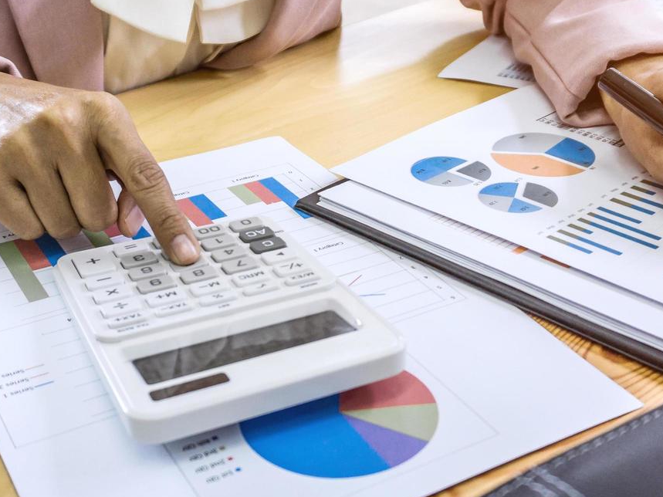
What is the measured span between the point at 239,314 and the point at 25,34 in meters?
0.36

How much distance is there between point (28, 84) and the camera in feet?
1.82

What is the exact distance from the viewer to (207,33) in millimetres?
724

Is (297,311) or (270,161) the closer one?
(297,311)

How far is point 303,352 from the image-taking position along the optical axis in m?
0.38

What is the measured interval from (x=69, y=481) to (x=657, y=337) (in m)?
0.27

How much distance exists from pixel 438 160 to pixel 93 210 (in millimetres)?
225

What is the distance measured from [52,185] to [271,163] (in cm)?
16

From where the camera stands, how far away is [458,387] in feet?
1.29

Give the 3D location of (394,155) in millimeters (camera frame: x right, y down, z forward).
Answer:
(43, -64, 592)

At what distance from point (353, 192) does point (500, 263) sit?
12 cm

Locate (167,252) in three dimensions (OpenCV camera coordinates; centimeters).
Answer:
(-9, 0, 46)

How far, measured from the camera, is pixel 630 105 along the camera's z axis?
1.91 feet

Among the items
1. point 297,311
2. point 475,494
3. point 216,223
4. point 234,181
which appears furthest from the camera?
point 234,181

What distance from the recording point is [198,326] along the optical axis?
40 cm

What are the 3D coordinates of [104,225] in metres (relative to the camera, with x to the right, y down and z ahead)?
(-0.13, -0.01, 0.52)

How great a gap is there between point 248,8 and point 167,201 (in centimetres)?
33

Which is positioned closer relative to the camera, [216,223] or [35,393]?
[35,393]

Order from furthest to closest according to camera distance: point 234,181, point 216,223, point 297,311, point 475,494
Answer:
1. point 234,181
2. point 216,223
3. point 297,311
4. point 475,494

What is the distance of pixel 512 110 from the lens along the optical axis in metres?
0.68

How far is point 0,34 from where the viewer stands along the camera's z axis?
67 cm

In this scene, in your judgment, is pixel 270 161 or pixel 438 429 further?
pixel 270 161

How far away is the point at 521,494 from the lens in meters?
0.27
